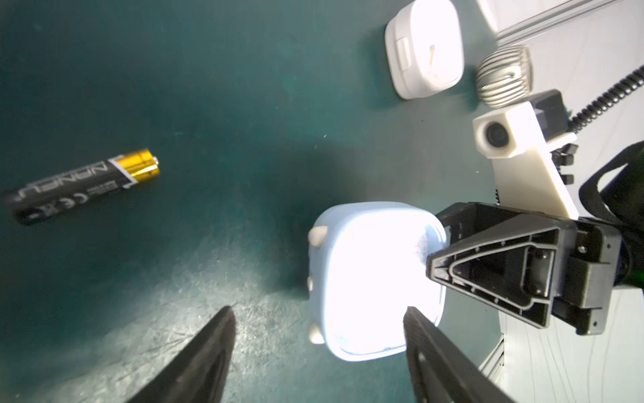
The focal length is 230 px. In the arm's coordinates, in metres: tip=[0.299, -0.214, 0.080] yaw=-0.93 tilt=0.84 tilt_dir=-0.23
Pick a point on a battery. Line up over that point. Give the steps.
Battery: pixel (77, 189)
Where the gripper would land: (251, 280)
Gap right in the picture ≈ -0.078 m
Gap up in the picture ≈ 0.052 m
Picture right, in the arm's axes = (cos(yaw), sin(yaw)) = (cos(-0.93), sin(-0.93)) = (0.598, -0.802)
Picture up, in the arm's axes = (-sin(yaw), cos(yaw)) = (0.802, 0.598)
Move = gap right * picture right + gap up * picture up = -0.078 * (0.598, -0.802) + 0.052 * (0.802, 0.598) = (-0.005, 0.094) m
Target = tip + move = (0.299, -0.214) + (-0.005, 0.094) = (0.294, -0.120) m
Length of the move = sqrt((-0.005)^2 + 0.094^2) = 0.094 m
Lined up already (within 0.02 m)? 0.094 >= 0.02, so no
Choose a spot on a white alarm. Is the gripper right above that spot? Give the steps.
White alarm: pixel (423, 42)
Where the gripper would land: (251, 280)
Gap right in the picture ≈ 0.166 m
Gap up in the picture ≈ 0.201 m
Picture right, in the arm's axes = (cos(yaw), sin(yaw)) = (cos(-0.93), sin(-0.93)) = (0.598, -0.802)
Picture up, in the arm's axes = (-sin(yaw), cos(yaw)) = (0.802, 0.598)
Move = gap right * picture right + gap up * picture up = 0.166 * (0.598, -0.802) + 0.201 * (0.802, 0.598) = (0.260, -0.013) m
Target = tip + move = (0.299, -0.214) + (0.260, -0.013) = (0.559, -0.227) m
Length of the move = sqrt(0.260^2 + (-0.013)^2) = 0.260 m
Lined up (within 0.02 m)? 0.260 >= 0.02, so no
